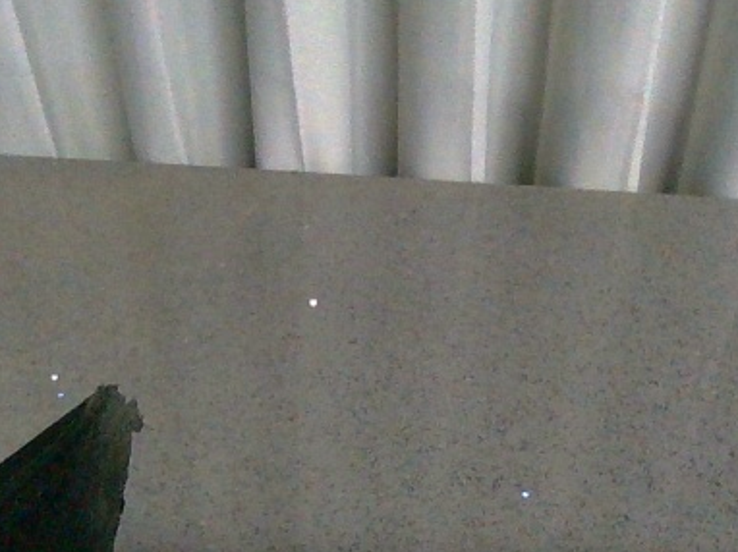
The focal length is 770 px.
Tell me how far it is between the surface at (138, 336) and the surface at (159, 404). Give it in cm. Number only.
Answer:
7.4
Please tell me the depth of the surface at (215, 193) as seen from the camera. Give it in cm. Number only.
Answer:
70.0
The surface at (172, 298) to the surface at (143, 323), how far? Give it in cm. Number only.
Answer:
3.3
Estimate how far from the lens the surface at (172, 298) is. Give it in cm. Number only.
Answer:
55.0
Between the surface at (45, 471) and the surface at (159, 404), which is at greater depth?
Answer:
surface at (159, 404)
I'd like the distance from the camera to the surface at (138, 336). Give it in cm. Number only.
Answer:
51.2
Does the surface at (143, 323) fall at a range of less than 22 cm from the camera? Reply YES or NO.
Answer:
NO.
